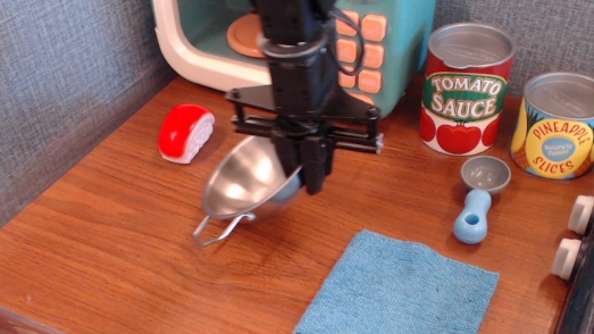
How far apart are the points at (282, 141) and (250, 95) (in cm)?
3.6
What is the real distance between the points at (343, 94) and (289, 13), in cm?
7.1
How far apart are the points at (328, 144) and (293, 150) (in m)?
0.026
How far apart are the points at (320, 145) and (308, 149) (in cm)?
1.0
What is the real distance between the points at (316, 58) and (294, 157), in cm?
7.4
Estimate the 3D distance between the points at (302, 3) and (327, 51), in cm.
5.0
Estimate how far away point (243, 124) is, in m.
0.461
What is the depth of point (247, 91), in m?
0.449
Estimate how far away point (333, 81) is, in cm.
44.1
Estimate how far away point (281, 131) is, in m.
0.442
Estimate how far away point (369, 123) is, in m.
0.424
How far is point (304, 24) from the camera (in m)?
0.383
